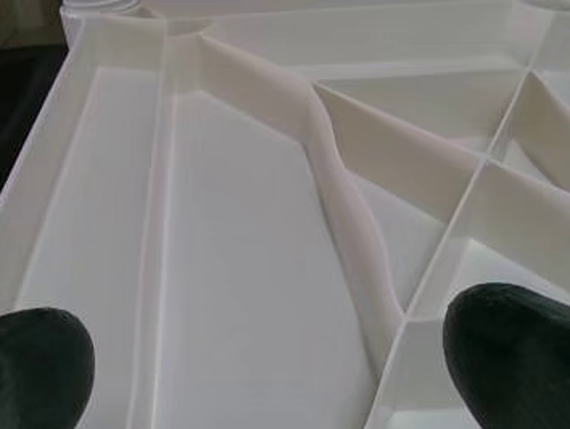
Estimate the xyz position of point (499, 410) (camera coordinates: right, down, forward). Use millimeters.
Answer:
(29, 26, 91)

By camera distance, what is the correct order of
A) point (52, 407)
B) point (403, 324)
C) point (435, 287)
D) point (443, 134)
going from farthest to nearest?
point (443, 134)
point (435, 287)
point (403, 324)
point (52, 407)

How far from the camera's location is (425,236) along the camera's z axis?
0.230 meters

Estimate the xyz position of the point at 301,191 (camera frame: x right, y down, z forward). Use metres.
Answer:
(0.006, -0.008, 0.249)

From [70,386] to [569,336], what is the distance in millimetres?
64

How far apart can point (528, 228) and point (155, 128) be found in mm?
151

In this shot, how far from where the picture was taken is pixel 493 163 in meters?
0.216

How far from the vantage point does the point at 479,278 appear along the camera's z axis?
20.9 cm

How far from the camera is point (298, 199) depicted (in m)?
0.245

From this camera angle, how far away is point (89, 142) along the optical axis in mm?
273

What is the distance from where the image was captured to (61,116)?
25.6 cm

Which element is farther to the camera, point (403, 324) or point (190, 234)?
point (190, 234)

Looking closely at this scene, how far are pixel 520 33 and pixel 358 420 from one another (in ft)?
0.867

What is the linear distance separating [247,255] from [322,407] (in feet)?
0.225

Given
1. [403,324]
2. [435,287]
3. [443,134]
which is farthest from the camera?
[443,134]

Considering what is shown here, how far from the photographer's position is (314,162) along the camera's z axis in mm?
253

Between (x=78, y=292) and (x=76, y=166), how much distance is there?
0.079m

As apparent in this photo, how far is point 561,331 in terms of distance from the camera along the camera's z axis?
8.0 cm

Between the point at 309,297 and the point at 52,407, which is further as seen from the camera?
the point at 309,297

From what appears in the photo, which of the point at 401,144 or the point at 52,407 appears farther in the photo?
the point at 401,144

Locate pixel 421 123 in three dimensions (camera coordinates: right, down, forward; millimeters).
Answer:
(55, -37, 279)

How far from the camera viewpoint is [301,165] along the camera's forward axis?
0.264 metres

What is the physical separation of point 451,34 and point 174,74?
14.6 cm
